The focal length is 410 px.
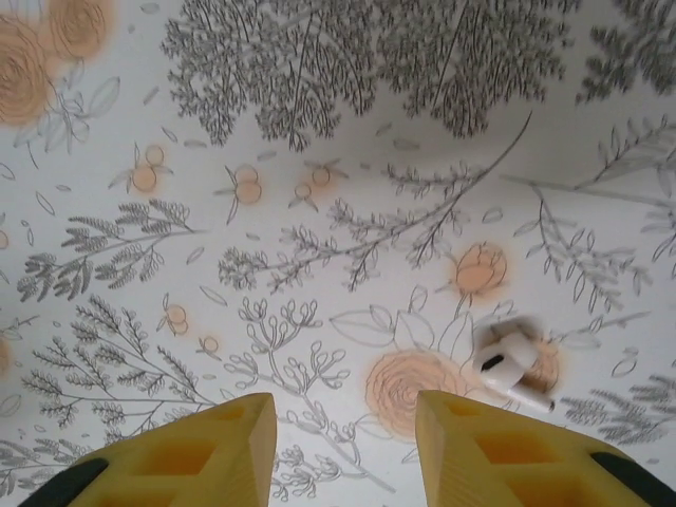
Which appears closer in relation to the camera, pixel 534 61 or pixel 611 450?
pixel 611 450

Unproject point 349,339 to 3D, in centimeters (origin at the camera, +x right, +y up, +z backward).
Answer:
(0.3, -3.5, -16.5)

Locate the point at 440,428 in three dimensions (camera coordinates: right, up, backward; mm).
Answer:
(18, -31, -73)

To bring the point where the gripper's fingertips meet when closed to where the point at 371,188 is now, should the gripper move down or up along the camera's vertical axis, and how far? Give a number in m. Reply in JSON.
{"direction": "up", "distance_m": 0.059}

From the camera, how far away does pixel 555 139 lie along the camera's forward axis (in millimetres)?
134

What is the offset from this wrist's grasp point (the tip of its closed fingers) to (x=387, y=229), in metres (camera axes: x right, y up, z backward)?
(0.016, 0.044, -0.060)

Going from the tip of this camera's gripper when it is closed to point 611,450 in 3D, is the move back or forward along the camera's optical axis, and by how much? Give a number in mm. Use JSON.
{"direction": "back", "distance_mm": 29}

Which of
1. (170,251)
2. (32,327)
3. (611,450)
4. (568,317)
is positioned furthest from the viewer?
(32,327)

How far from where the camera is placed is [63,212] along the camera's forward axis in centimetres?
18.6

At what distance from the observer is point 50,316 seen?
0.657ft

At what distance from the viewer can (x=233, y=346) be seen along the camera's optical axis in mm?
179

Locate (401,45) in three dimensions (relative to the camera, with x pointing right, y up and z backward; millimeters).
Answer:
(21, 71, -140)

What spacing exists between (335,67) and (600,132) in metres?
0.091

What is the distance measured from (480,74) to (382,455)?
151 millimetres

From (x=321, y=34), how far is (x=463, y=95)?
0.054 meters

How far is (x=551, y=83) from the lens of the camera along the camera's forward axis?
13.1 centimetres

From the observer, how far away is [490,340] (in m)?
0.152

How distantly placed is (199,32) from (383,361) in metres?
0.146

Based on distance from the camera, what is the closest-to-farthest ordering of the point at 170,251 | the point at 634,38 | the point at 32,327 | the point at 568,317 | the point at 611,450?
the point at 611,450 < the point at 634,38 < the point at 568,317 < the point at 170,251 < the point at 32,327

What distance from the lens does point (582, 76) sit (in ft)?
0.423

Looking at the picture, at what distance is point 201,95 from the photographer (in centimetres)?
16.0

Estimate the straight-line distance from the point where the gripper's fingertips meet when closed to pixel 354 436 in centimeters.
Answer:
9.1

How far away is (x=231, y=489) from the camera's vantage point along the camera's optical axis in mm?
61

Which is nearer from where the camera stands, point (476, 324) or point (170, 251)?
point (476, 324)

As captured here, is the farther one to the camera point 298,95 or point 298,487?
point 298,487

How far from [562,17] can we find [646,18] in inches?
0.91

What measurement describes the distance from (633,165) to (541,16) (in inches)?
2.19
